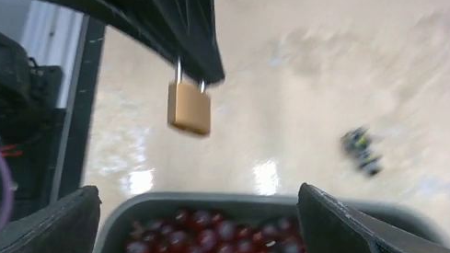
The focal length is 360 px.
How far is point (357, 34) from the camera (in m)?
0.531
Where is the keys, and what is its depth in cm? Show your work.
Pixel: (358, 152)
Edge pixels: (349, 130), (372, 175)
Apparent size = √((372 − 349)² + (175 − 130)²) = 51 px
Actual size ≈ 6.1 cm
Depth = focal length × actual size / apparent size = 360 × 6.1 / 51 = 43.1 cm
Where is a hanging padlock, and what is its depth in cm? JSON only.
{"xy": [189, 105], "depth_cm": 21.2}
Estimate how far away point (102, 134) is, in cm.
48.6
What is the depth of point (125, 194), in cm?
44.9
